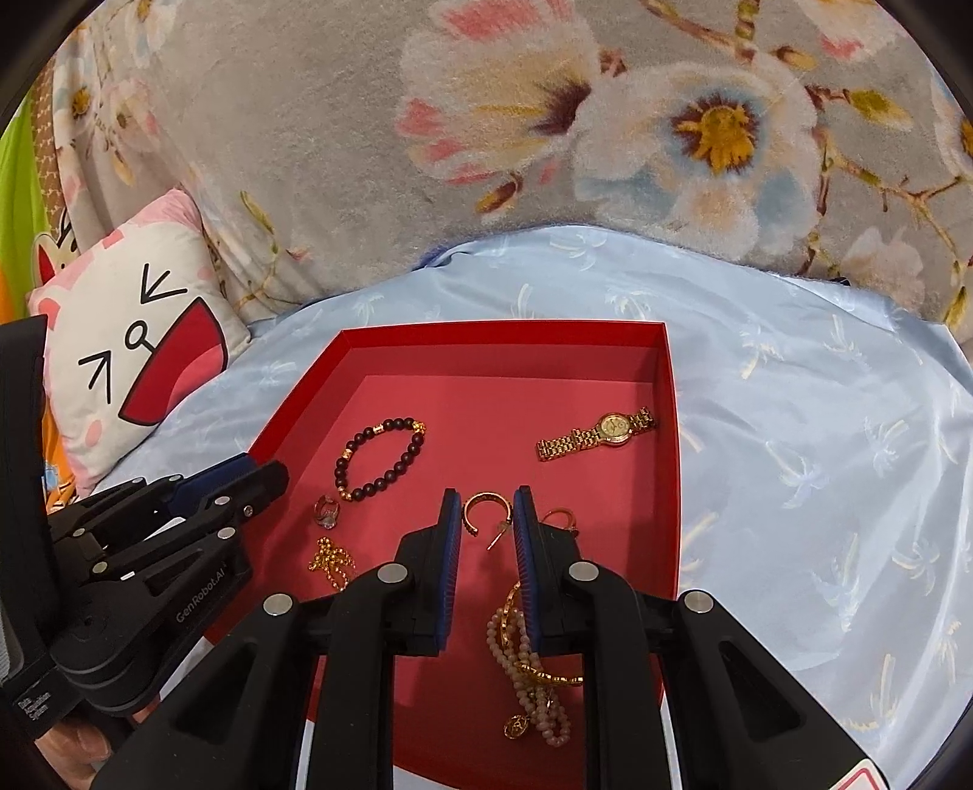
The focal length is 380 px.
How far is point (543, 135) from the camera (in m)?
0.236
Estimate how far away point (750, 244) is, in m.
0.251
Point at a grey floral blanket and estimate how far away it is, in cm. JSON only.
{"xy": [339, 141], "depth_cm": 26.7}
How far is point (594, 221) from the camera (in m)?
0.296
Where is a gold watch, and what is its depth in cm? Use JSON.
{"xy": [613, 429], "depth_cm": 21.1}
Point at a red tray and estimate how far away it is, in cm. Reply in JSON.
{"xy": [491, 388], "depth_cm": 26.7}
